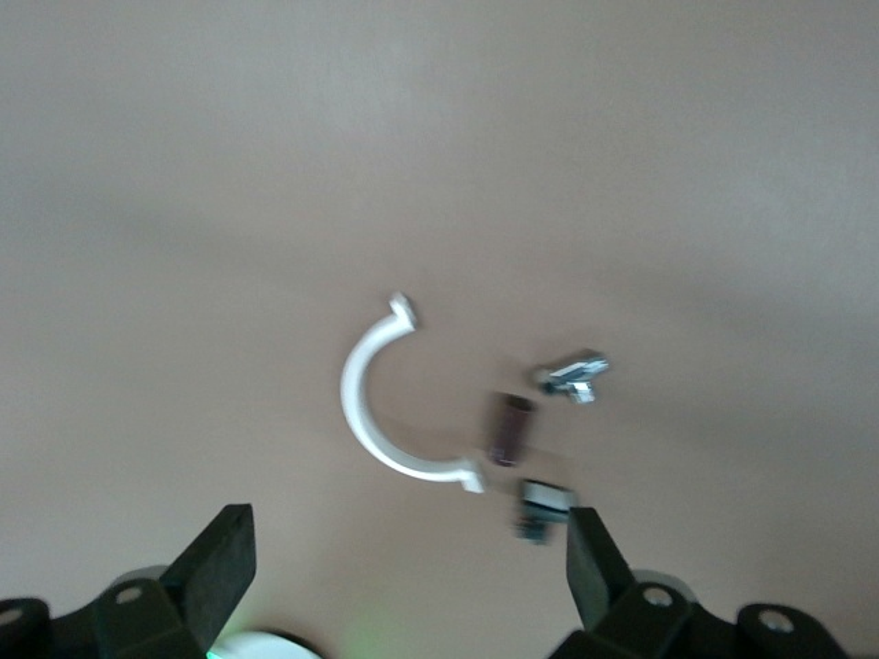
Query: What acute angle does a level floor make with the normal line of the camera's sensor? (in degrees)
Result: 72 degrees
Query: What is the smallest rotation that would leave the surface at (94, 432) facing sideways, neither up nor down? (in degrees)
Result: 90 degrees
